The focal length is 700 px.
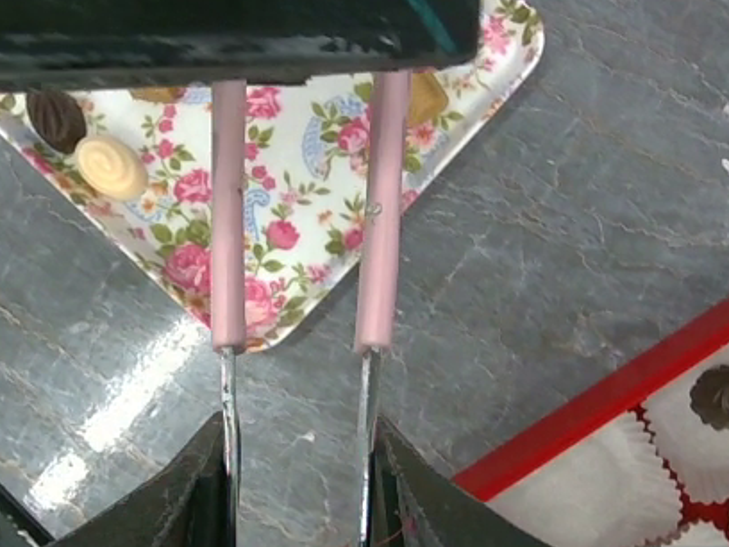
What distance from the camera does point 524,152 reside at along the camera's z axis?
0.346m

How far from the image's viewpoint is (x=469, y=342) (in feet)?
1.095

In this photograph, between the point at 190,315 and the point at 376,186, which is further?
the point at 190,315

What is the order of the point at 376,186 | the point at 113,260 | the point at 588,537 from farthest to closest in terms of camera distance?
the point at 113,260
the point at 588,537
the point at 376,186

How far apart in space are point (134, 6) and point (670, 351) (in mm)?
268

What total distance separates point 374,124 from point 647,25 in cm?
27.6

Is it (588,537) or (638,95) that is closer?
(588,537)

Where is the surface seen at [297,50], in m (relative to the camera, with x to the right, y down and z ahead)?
(-0.009, -0.029, 0.093)

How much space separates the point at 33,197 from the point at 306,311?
0.513ft

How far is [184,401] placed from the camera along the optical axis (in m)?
0.332

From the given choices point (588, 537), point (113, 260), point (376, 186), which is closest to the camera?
point (376, 186)

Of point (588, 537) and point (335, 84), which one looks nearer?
point (588, 537)

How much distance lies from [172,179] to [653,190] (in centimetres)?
23.0

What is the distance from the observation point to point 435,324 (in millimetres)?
335

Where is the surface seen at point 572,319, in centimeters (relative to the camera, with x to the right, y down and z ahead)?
(9.7, 2.2, 33.4)

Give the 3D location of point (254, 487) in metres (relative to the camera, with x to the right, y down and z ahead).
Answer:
(-0.053, 0.102, 0.326)

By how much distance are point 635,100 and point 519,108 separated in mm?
54

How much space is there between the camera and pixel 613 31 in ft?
1.159

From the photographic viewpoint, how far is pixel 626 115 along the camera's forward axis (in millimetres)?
347

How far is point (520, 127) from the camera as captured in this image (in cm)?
34.7

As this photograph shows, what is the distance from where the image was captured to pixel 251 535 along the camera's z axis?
0.323 meters

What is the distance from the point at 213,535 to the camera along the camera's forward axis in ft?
0.317

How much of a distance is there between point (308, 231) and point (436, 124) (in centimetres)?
8.0
